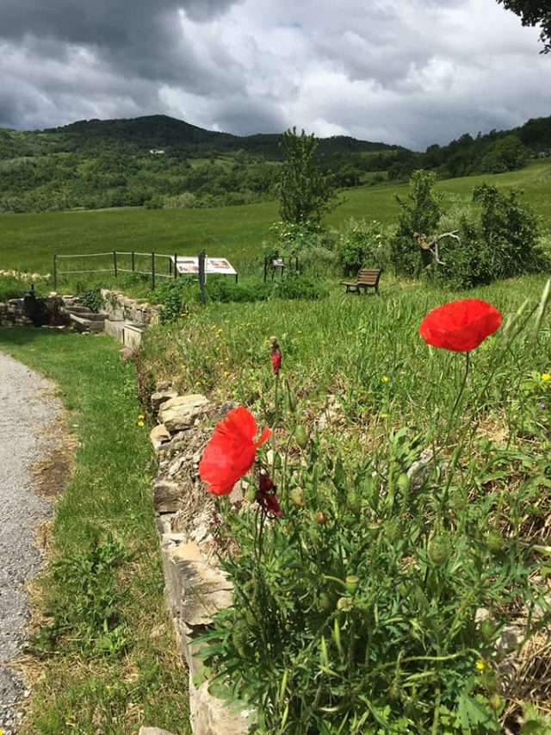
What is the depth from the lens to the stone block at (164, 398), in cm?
578.5
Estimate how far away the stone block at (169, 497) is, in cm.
367.2
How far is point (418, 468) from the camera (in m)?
2.455
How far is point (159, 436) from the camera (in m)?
4.758
